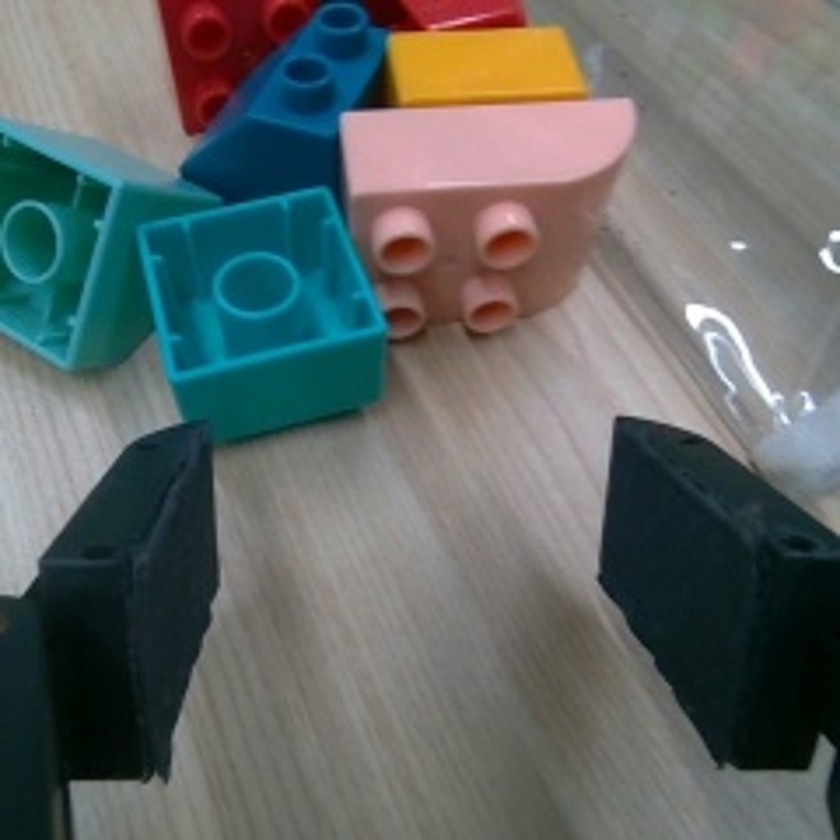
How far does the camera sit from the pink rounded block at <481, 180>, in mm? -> about 113mm
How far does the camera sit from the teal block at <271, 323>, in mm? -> about 115mm
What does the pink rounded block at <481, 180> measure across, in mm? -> about 40mm
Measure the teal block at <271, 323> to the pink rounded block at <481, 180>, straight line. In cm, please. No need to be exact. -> about 4cm
